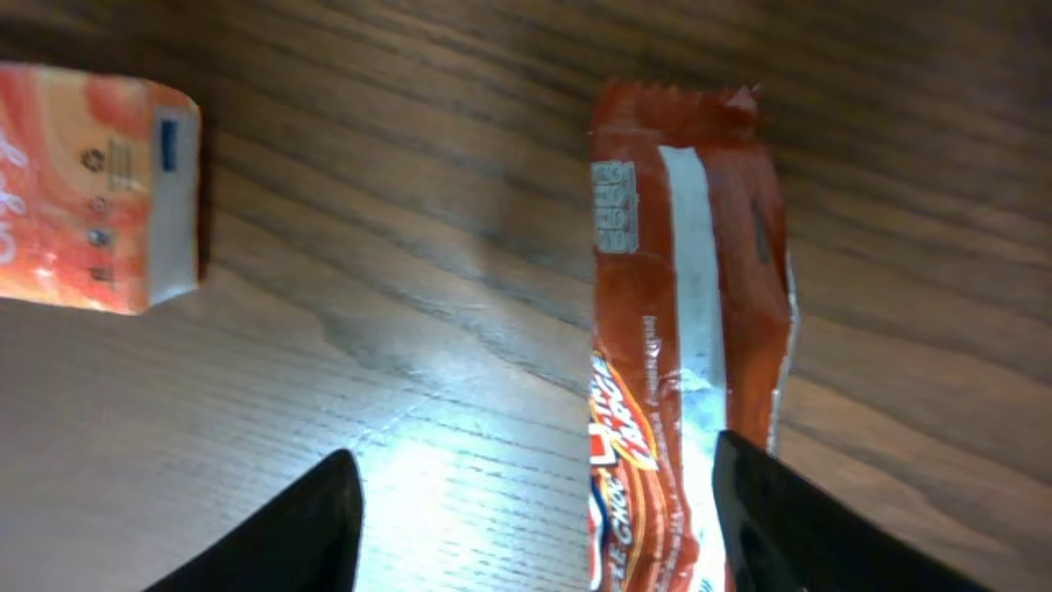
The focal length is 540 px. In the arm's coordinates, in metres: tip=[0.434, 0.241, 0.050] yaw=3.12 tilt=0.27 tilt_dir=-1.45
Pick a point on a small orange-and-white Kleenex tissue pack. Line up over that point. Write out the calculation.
Small orange-and-white Kleenex tissue pack: at (101, 132)
Where the gripper would land: (530, 385)
Offset right in the image ≈ -0.093 m
Offset up in the image ≈ 0.066 m
Image right, in the arm's axes = (cos(yaw), sin(yaw)) = (cos(3.12), sin(3.12)) = (-1.000, 0.022)
Image up, in the arm's axes = (-sin(yaw), cos(yaw)) = (-0.022, -1.000)
Move = offset right * image right + offset up * image up = -0.093 * (-1.000, 0.022) + 0.066 * (-0.022, -1.000) = (0.092, -0.068) m
Goal = tip + move = (0.434, 0.241) + (0.092, -0.068) = (0.526, 0.173) m
Distance to move = sqrt(0.092^2 + (-0.068)^2) = 0.114 m
Lined up before the move (within 0.02 m)? 0.114 >= 0.02, so no
